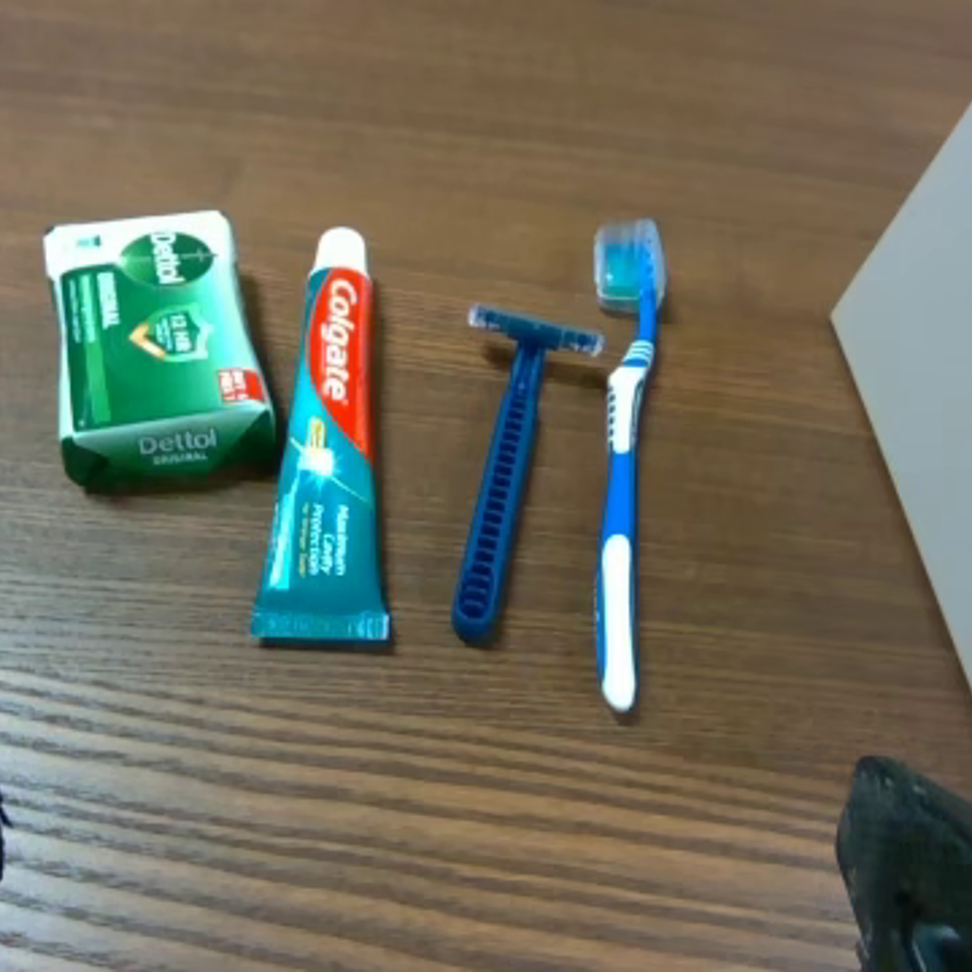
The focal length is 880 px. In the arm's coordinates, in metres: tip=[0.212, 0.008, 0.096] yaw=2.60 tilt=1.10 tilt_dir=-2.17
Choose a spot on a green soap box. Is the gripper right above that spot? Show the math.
Green soap box: at (163, 390)
Going straight down, the gripper lands at: (360, 959)
Error right in the picture ≈ -0.061 m
Error up in the picture ≈ 0.132 m
Picture right, in the arm's axes = (cos(yaw), sin(yaw)) = (cos(2.60), sin(2.60)) = (-0.857, 0.516)
Picture up, in the arm's axes = (-sin(yaw), cos(yaw)) = (-0.516, -0.857)
Move = error right × picture right + error up × picture up = -0.061 × (-0.857, 0.516) + 0.132 × (-0.516, -0.857) = (-0.016, -0.145) m
Goal = tip + move = (0.212, 0.008) + (-0.016, -0.145) = (0.196, -0.137) m
Length of the move = √((-0.016)² + (-0.145)²) = 0.146 m
Lined up (within 0.02 m)? 0.146 ≥ 0.02, so no
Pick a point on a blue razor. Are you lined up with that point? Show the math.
Blue razor: at (541, 336)
Going straight down, the gripper lands at: (360, 959)
Error right in the picture ≈ 0.050 m
Error up in the picture ≈ 0.179 m
Picture right, in the arm's axes = (cos(yaw), sin(yaw)) = (cos(2.60), sin(2.60)) = (-0.857, 0.516)
Picture up, in the arm's axes = (-sin(yaw), cos(yaw)) = (-0.516, -0.857)
Move = error right × picture right + error up × picture up = 0.050 × (-0.857, 0.516) + 0.179 × (-0.516, -0.857) = (-0.135, -0.128) m
Goal = tip + move = (0.212, 0.008) + (-0.135, -0.128) = (0.077, -0.120) m
Length of the move = √((-0.135)² + (-0.128)²) = 0.186 m
Lined up (within 0.02 m)? 0.186 ≥ 0.02, so no
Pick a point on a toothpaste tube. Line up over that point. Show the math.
Toothpaste tube: at (319, 603)
Going straight down, the gripper lands at: (360, 959)
Error right in the picture ≈ -0.014 m
Error up in the picture ≈ 0.080 m
Picture right, in the arm's axes = (cos(yaw), sin(yaw)) = (cos(2.60), sin(2.60)) = (-0.857, 0.516)
Picture up, in the arm's axes = (-sin(yaw), cos(yaw)) = (-0.516, -0.857)
Move = error right × picture right + error up × picture up = -0.014 × (-0.857, 0.516) + 0.080 × (-0.516, -0.857) = (-0.029, -0.076) m
Goal = tip + move = (0.212, 0.008) + (-0.029, -0.076) = (0.183, -0.068) m
Length of the move = √((-0.029)² + (-0.076)²) = 0.081 m
Lined up already (within 0.02 m)? 0.081 ≥ 0.02, so no
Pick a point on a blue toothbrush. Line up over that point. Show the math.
Blue toothbrush: at (625, 247)
Going straight down, the gripper lands at: (360, 959)
Error right in the picture ≈ 0.085 m
Error up in the picture ≈ 0.233 m
Picture right, in the arm's axes = (cos(yaw), sin(yaw)) = (cos(2.60), sin(2.60)) = (-0.857, 0.516)
Picture up, in the arm's axes = (-sin(yaw), cos(yaw)) = (-0.516, -0.857)
Move = error right × picture right + error up × picture up = 0.085 × (-0.857, 0.516) + 0.233 × (-0.516, -0.857) = (-0.193, -0.156) m
Goal = tip + move = (0.212, 0.008) + (-0.193, -0.156) = (0.019, -0.148) m
Length of the move = √((-0.193)² + (-0.156)²) = 0.248 m
Lined up already (within 0.02 m)? 0.248 ≥ 0.02, so no
